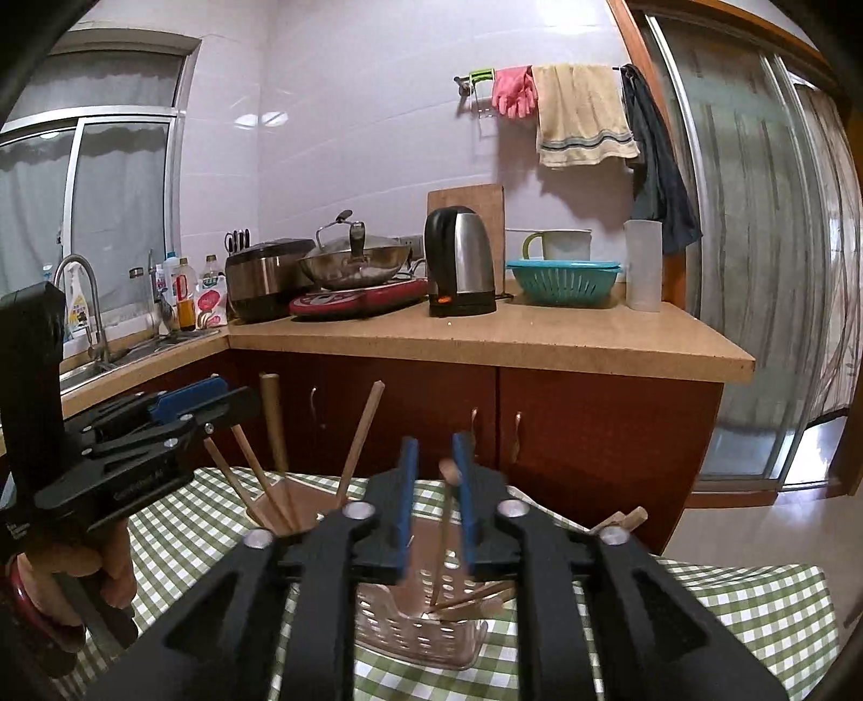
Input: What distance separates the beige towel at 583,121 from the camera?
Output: 66.6 cm.
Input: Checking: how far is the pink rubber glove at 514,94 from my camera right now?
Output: 68.3 cm.
